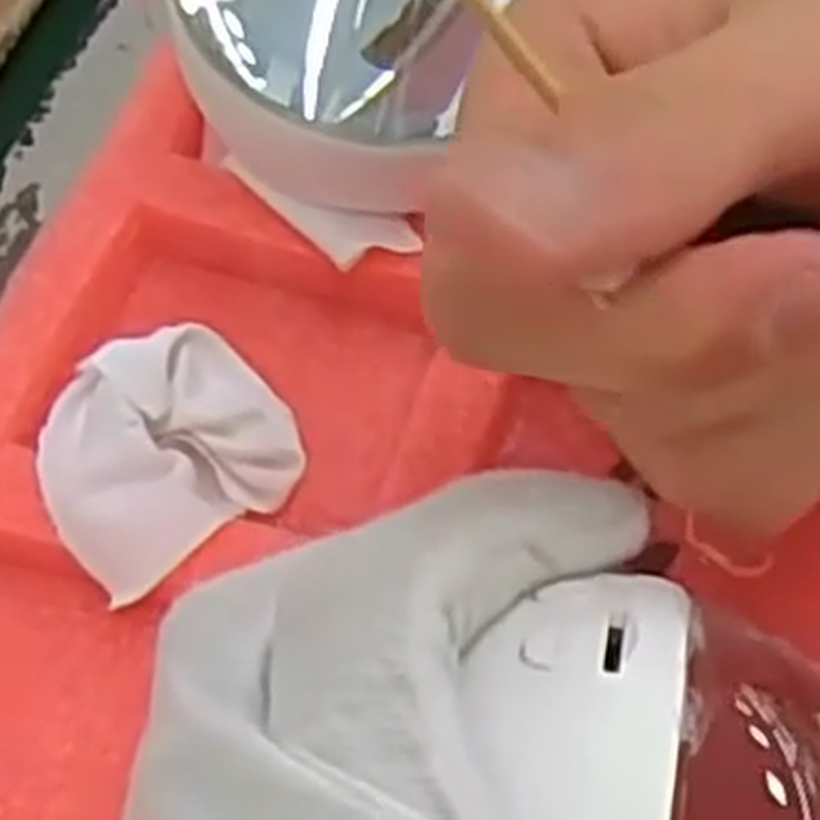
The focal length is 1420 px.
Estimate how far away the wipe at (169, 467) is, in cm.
24.4
